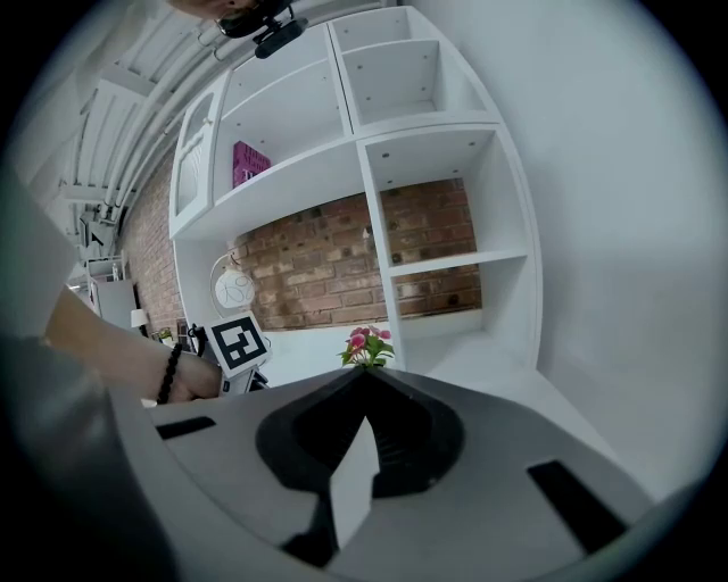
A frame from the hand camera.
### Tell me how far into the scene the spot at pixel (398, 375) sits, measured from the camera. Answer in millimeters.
approx. 93 mm

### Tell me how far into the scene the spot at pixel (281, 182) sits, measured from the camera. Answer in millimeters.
approx. 351 mm

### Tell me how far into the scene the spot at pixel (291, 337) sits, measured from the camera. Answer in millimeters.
approx. 628 mm

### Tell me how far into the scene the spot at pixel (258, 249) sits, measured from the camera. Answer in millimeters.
approx. 696 mm

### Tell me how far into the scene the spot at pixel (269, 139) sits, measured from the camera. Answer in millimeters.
approx. 487 mm

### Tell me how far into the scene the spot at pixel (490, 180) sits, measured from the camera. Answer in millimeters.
approx. 295 mm

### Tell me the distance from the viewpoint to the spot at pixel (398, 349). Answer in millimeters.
approx. 304 mm

